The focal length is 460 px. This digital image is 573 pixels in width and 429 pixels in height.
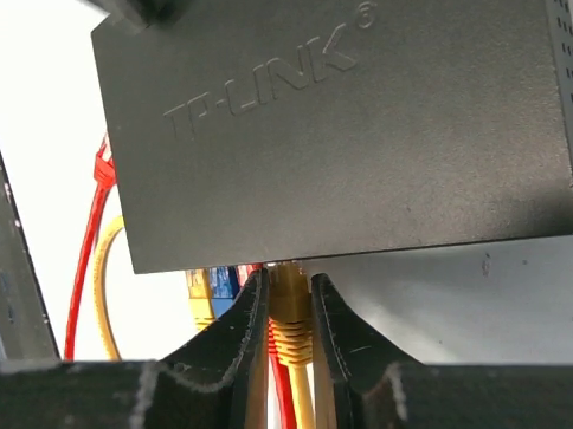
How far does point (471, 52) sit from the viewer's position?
92 mm

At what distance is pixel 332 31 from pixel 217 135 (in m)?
0.05

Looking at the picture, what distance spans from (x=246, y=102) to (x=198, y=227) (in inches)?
1.92

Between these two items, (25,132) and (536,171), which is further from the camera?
(25,132)

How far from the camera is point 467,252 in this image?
12.7cm

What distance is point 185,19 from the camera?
0.496ft

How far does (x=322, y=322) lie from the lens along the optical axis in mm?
100

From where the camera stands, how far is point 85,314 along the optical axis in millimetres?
308

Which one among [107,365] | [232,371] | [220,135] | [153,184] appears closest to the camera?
[107,365]

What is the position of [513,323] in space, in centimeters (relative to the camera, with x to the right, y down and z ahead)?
(6.1, 2.9, 12.1)

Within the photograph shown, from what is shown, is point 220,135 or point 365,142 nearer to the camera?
point 365,142

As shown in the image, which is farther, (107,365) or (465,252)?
(465,252)

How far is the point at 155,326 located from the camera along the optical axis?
0.828 feet

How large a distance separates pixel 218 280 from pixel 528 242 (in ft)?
0.35

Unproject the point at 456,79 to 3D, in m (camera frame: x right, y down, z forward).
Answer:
(0.035, -0.028, 0.095)

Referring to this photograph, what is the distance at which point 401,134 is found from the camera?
0.10 m

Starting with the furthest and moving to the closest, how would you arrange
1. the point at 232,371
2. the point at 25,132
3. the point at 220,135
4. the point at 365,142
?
the point at 25,132
the point at 220,135
the point at 365,142
the point at 232,371

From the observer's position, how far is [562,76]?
0.09 meters

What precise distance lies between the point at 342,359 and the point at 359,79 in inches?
2.59

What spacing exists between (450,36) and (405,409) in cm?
8.4

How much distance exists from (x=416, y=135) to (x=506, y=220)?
2.7 centimetres

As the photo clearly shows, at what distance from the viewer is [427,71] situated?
0.10 m

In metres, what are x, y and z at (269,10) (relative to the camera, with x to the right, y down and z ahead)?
(-0.005, -0.056, 0.127)
